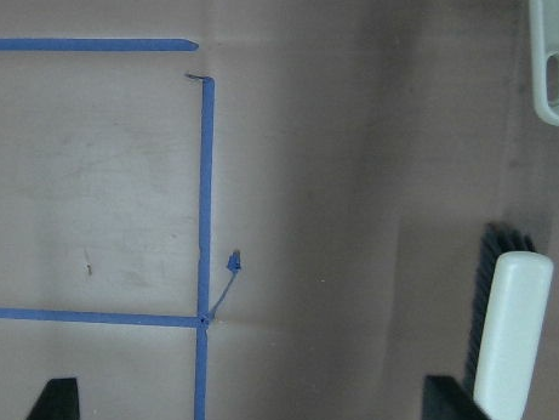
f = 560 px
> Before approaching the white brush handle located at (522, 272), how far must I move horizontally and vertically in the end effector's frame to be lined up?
right 20.7 cm; down 3.0 cm
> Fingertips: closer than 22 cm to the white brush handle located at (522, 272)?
no
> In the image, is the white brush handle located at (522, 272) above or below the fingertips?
above
